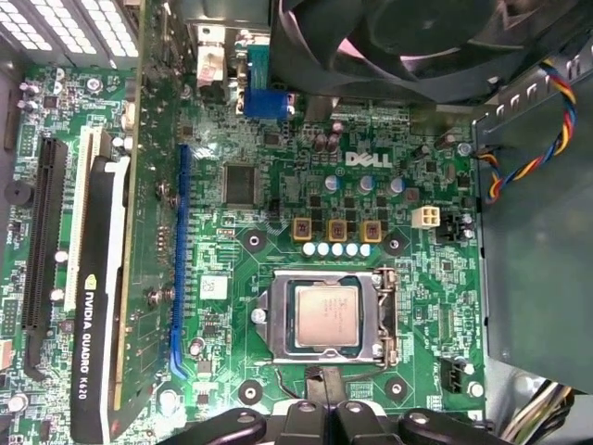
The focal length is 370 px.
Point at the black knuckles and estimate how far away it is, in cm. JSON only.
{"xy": [366, 427], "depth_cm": 9.2}
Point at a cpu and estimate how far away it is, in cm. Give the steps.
Position in the image: (326, 316)
Edges: (295, 316), (359, 316)
Apparent size = 359 - 295 = 64 px
Real size: about 3.2 cm
Distance = focal length * real size / apparent size = 370 * 3.2 / 64 = 18.5 cm
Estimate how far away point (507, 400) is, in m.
0.205
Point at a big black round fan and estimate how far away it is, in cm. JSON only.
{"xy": [408, 47], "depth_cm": 11.8}
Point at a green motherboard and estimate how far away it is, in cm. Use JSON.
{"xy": [279, 260], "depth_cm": 19.0}
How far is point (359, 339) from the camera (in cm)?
18.6
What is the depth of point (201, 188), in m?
0.190
